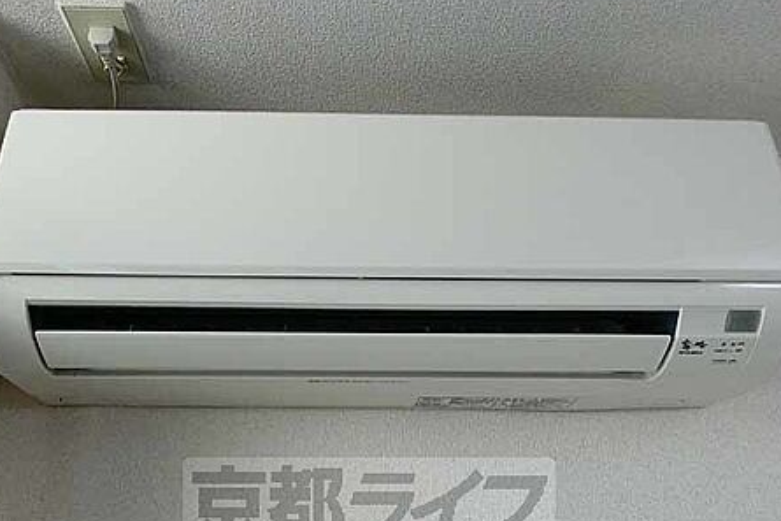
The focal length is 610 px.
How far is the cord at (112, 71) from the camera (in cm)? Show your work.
Edges: (91, 27), (120, 107)
Actual size ≈ 9.8 cm
Apparent size = √((120 − 91)² + (107 − 27)²) = 85 px
Distance = focal length × actual size ÷ apparent size = 610 × 9.8 ÷ 85 = 70.3 cm
